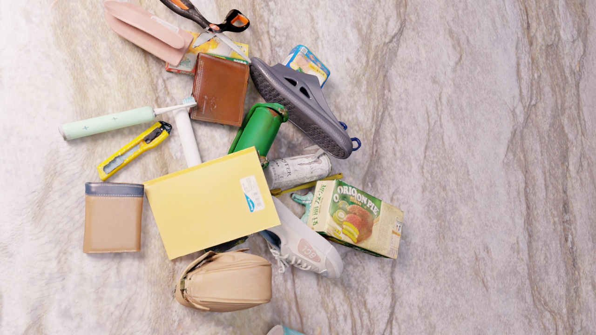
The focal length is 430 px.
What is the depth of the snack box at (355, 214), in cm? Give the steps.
Edge pixels: (311, 201), (401, 231)
Actual size across the line of sight ≈ 20.4 cm
Size in pixels = sqrt((401 - 311)^2 + (231 - 201)^2) = 95 px
Depth = focal length * actual size / size in pixels = 430 * 20.4 / 95 = 92.3 cm
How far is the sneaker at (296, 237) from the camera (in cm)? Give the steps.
Edge pixels: (273, 203), (342, 262)
Actual size across the line of sight ≈ 17.6 cm
Size in pixels = sqrt((342 - 273)^2 + (262 - 203)^2) = 91 px
Depth = focal length * actual size / size in pixels = 430 * 17.6 / 91 = 83.2 cm
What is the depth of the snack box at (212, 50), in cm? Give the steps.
Edge pixels: (165, 69), (248, 46)
Actual size across the line of sight ≈ 16.4 cm
Size in pixels = sqrt((248 - 165)^2 + (69 - 46)^2) = 86 px
Depth = focal length * actual size / size in pixels = 430 * 16.4 / 86 = 82.0 cm
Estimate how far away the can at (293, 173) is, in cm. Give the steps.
Edge pixels: (265, 177), (331, 164)
Actual size across the line of sight ≈ 13.7 cm
Size in pixels = sqrt((331 - 265)^2 + (177 - 164)^2) = 67 px
Depth = focal length * actual size / size in pixels = 430 * 13.7 / 67 = 87.9 cm
